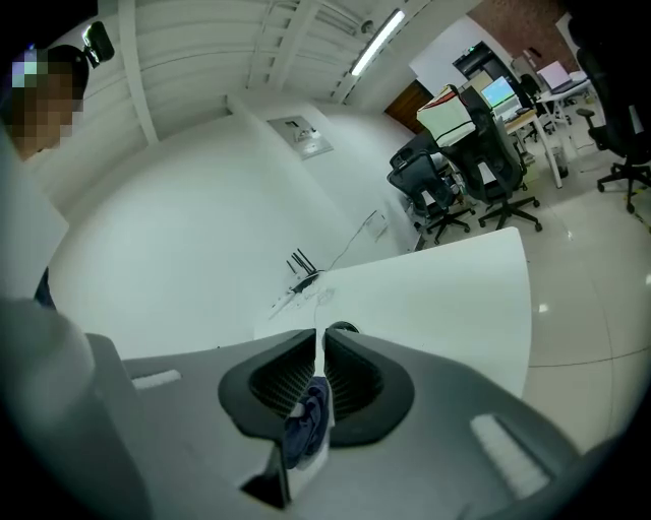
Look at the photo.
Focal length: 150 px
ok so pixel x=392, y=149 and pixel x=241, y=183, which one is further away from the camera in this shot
pixel x=392, y=149
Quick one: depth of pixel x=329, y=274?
88 centimeters
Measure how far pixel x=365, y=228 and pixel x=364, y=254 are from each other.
25 centimeters
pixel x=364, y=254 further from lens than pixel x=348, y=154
no
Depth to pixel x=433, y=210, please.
136 centimeters
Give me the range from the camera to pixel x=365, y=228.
134 centimeters
